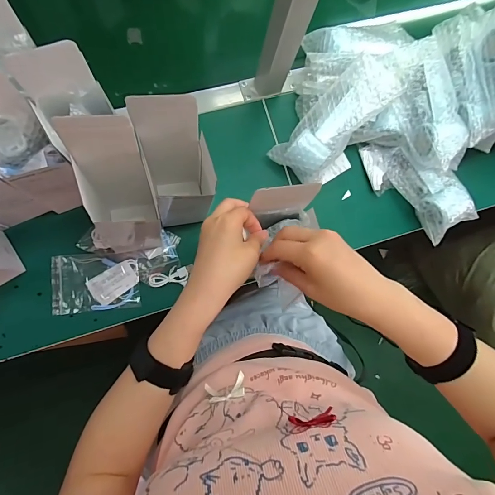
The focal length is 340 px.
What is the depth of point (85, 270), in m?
0.518
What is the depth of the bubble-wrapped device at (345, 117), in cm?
54.2
